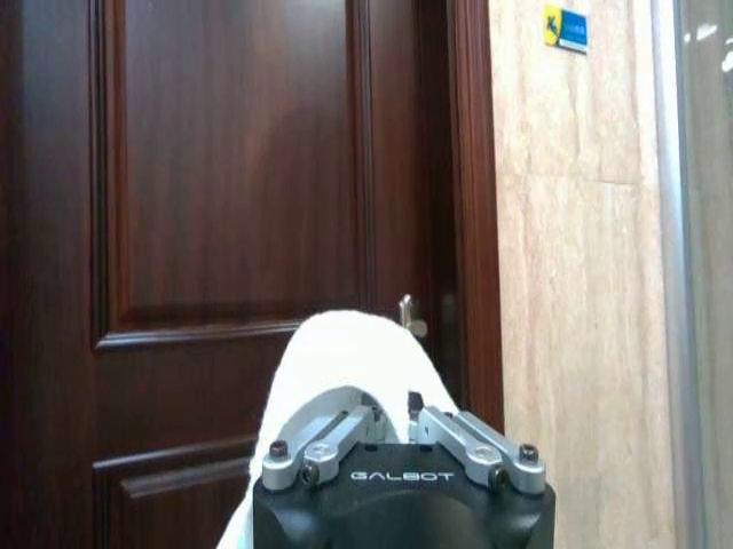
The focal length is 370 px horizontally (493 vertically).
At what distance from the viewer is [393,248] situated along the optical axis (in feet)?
2.278

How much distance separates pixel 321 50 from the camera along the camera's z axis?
0.662 metres

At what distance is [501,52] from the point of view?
69.3cm

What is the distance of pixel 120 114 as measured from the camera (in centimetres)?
54.4

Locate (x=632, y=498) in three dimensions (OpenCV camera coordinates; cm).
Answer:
(54.3, 34.3, 77.0)

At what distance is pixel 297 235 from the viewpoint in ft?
2.072

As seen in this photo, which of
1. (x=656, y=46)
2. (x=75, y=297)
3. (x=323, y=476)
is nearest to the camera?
(x=323, y=476)

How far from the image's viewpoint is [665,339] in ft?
2.712

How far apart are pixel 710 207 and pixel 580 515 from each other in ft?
1.828

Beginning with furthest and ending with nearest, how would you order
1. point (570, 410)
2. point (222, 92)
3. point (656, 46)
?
point (656, 46) > point (570, 410) > point (222, 92)

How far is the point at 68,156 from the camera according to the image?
0.518 meters

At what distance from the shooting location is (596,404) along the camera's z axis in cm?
74.0

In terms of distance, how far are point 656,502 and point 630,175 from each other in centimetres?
53.2

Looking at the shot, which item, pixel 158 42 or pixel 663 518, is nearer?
pixel 158 42

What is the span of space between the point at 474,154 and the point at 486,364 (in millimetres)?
269

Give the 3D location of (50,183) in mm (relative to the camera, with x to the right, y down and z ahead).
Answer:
(-440, -98, 509)

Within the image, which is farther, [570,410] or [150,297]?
[570,410]

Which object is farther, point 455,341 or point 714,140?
point 714,140

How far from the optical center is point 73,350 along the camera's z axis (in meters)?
0.508

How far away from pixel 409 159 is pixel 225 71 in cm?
33.9

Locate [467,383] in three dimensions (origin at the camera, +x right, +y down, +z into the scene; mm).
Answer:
(162, 133, 628)

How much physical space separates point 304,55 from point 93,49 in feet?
1.015

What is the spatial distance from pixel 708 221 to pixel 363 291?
744 mm
